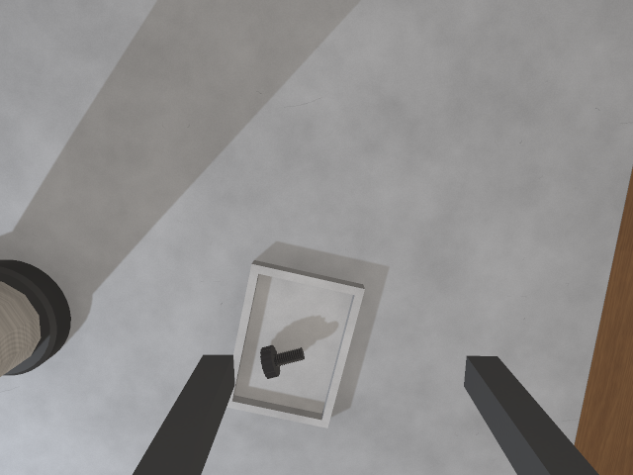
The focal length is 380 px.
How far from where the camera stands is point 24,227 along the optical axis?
0.29 m

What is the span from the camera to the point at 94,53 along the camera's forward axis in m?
0.27

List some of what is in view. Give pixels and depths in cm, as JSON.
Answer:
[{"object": "tray", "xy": [290, 325], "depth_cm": 30.5}, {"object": "bolt", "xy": [278, 359], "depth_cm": 29.4}]

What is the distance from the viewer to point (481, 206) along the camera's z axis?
28.8cm

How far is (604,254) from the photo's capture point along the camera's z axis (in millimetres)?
294

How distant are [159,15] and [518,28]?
0.25 m

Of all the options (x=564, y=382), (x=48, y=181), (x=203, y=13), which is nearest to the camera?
(x=203, y=13)

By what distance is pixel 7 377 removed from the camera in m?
0.32

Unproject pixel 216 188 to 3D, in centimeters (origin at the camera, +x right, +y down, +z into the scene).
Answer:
(-7.5, -3.7, 28.7)

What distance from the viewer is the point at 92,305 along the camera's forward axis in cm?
30.6

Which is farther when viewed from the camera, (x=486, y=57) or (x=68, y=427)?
(x=68, y=427)

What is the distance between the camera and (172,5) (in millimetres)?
262

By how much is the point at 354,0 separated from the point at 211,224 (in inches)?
7.37

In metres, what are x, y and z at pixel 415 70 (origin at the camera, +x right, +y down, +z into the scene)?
(0.070, -0.117, 0.269)

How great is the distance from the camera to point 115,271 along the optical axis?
30.1cm

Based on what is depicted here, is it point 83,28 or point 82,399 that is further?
point 82,399

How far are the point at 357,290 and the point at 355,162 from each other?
3.75 inches

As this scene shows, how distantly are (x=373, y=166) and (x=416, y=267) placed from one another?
0.09 meters
